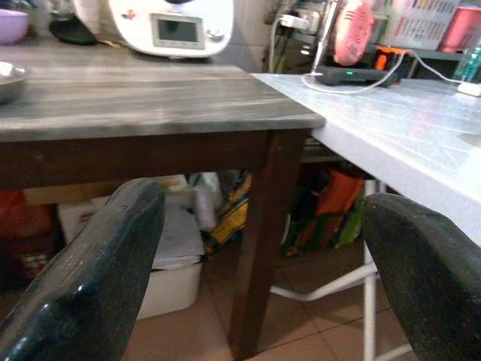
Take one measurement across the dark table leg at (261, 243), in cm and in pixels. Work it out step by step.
True span ≈ 7.8 cm
Edge pixels: (243, 239), (279, 247)
Span in the image = sqrt((279 - 243)^2 + (247 - 239)^2) = 37 px
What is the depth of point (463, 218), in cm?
31.4
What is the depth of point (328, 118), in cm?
48.0
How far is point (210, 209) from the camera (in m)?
0.992
